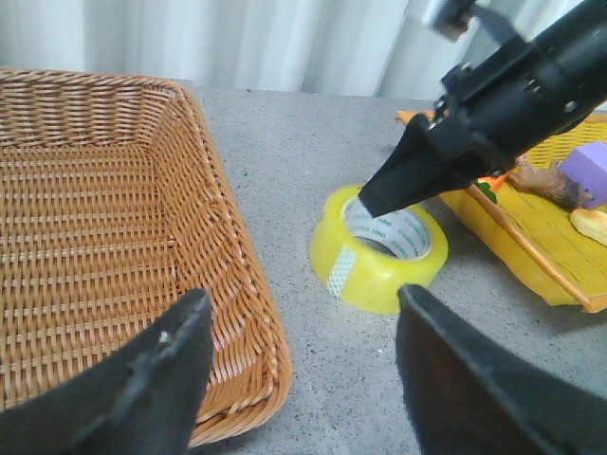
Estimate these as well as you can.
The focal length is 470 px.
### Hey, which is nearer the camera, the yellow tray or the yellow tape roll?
the yellow tape roll

